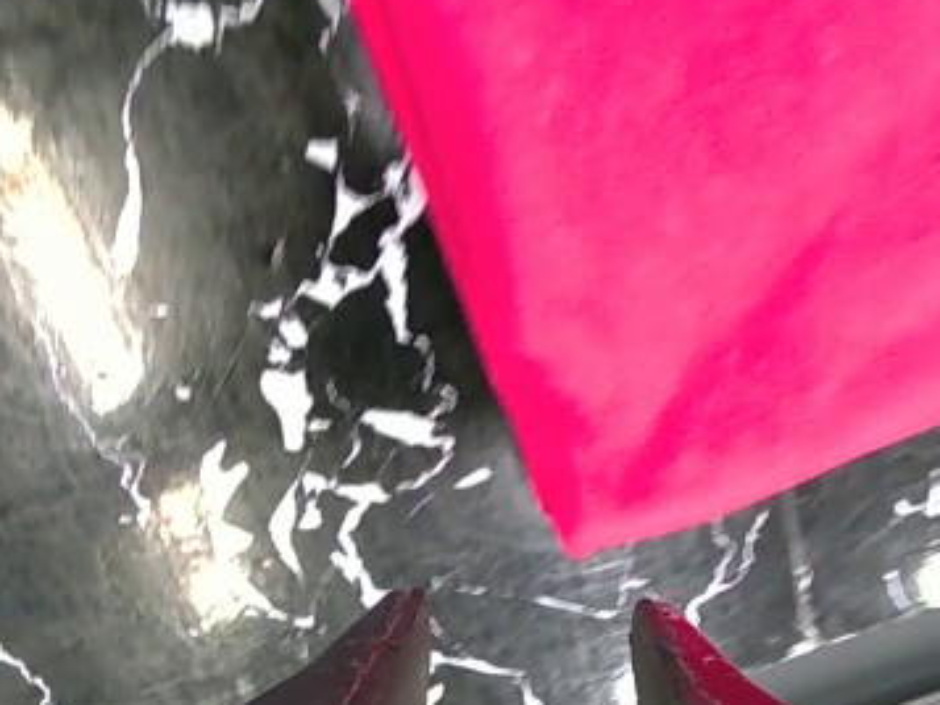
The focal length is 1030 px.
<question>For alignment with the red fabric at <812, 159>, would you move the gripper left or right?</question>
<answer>Pretty sure it's right.</answer>
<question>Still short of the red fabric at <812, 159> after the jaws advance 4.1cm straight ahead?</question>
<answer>yes</answer>
